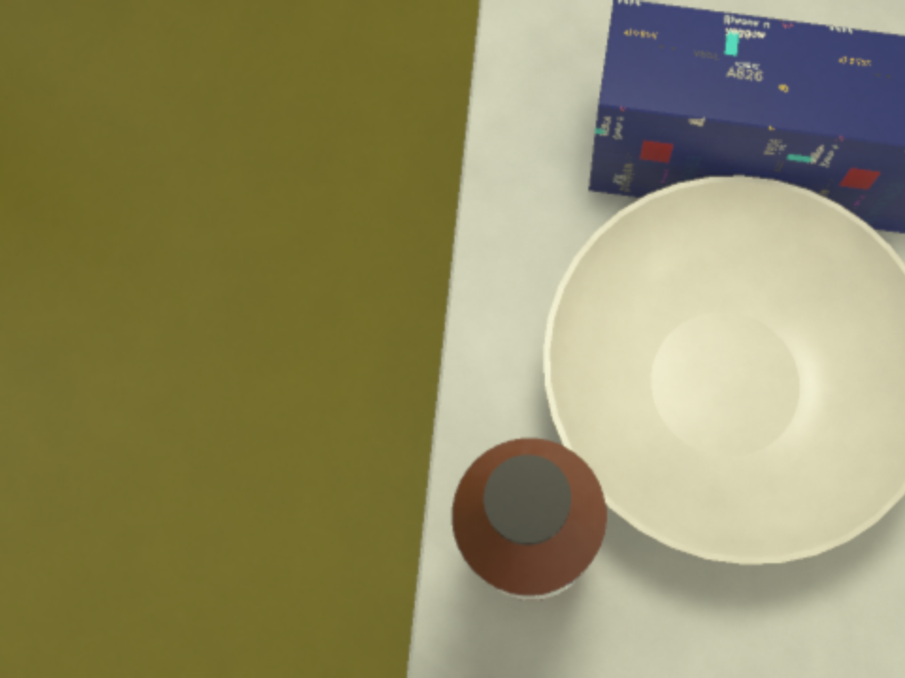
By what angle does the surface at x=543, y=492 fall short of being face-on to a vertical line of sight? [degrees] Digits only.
0
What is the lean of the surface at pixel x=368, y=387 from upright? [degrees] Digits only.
90
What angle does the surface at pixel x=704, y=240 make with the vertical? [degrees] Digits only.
47
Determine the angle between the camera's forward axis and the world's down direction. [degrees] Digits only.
16
